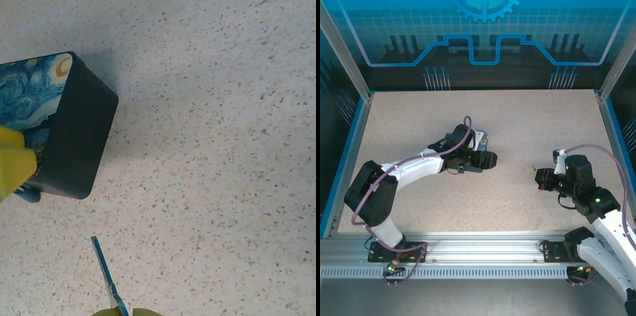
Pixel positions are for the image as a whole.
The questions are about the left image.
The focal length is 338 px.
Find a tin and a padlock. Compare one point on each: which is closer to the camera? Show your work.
Tin: at (74, 131), depth ≈ 31.8 cm
Padlock: at (25, 194), depth ≈ 38.7 cm
Depths: 31.8 < 38.7
Answer: tin
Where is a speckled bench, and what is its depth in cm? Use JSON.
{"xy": [258, 166], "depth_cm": 26.3}
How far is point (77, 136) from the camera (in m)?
0.324
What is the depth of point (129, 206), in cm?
32.3
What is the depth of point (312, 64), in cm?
26.0
